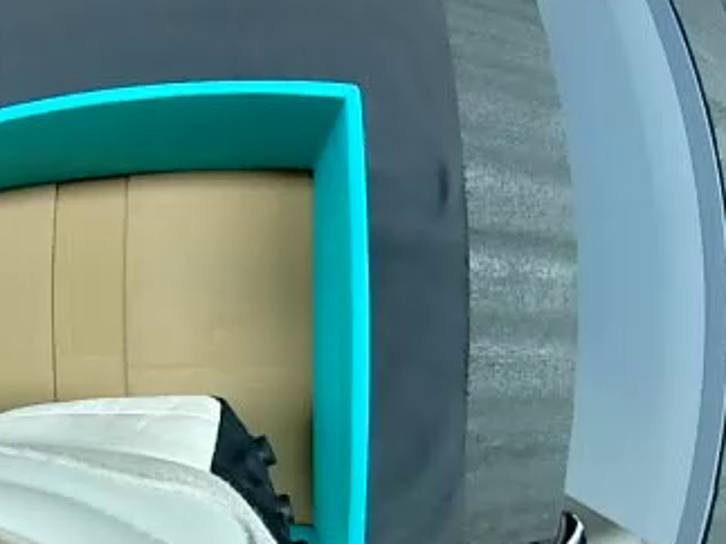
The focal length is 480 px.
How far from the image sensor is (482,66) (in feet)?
1.421

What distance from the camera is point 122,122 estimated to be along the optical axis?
0.805 feet

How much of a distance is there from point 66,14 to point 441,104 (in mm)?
365

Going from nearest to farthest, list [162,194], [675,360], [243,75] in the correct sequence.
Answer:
[162,194] → [243,75] → [675,360]

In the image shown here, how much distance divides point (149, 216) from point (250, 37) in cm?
18.7

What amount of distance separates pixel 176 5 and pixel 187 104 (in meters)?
0.223

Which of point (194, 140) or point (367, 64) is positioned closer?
point (194, 140)

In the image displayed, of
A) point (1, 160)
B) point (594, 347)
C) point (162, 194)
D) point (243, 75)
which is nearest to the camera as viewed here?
point (1, 160)

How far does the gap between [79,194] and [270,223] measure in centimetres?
15.8

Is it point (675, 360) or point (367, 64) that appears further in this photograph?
point (675, 360)

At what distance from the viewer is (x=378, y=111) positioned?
1.308 feet

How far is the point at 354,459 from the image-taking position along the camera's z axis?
0.227 meters

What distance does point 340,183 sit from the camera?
0.880 ft

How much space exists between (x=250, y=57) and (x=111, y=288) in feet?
0.753

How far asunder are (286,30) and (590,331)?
68.1 centimetres

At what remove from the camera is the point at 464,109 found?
42.1 centimetres

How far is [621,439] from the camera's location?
670 mm

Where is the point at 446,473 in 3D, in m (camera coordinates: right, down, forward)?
(0.076, 0.170, 0.382)

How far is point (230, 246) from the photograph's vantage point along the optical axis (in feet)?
1.156

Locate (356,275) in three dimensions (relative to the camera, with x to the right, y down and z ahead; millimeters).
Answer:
(-3, 2, 236)

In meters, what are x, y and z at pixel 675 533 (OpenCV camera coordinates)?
(0.493, 0.349, 0.521)

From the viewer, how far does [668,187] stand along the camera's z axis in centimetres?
61.1

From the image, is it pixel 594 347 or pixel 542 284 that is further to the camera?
pixel 594 347
